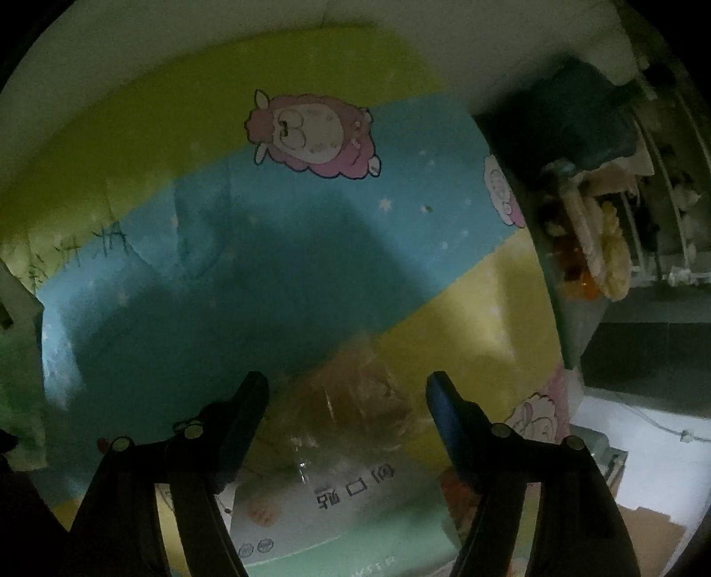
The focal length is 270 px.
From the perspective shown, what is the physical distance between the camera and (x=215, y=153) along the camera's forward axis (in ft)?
0.344

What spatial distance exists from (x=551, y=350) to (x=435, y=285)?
12.2 cm

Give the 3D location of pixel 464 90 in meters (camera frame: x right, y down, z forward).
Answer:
(0.239, -0.446, 0.405)

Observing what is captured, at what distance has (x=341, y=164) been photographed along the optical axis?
0.122m

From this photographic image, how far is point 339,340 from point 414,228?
0.066m

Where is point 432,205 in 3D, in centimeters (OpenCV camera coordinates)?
(4.4, -5.2, 13.5)

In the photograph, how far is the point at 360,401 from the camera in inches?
4.64

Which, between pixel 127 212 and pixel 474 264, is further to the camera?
pixel 474 264

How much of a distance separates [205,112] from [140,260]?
0.083 meters

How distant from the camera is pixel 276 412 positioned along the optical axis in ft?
0.354

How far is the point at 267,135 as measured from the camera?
0.368 feet

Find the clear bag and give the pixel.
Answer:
[355, 399]

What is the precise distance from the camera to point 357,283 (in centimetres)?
12.2

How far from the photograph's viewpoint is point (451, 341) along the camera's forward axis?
0.441 feet

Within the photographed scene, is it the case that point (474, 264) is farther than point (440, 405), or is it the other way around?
point (474, 264)

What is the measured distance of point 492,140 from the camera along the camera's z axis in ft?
1.899

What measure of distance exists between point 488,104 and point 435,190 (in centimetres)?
66.6

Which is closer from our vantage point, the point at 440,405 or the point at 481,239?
the point at 440,405
